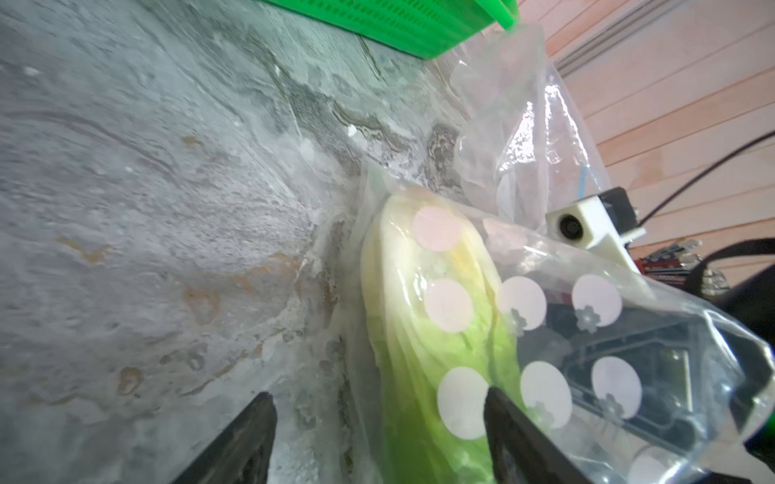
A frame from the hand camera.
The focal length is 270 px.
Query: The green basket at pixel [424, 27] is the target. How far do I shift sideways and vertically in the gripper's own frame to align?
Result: right: 4.0 cm, up: 14.5 cm
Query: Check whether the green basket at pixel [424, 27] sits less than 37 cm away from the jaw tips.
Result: yep
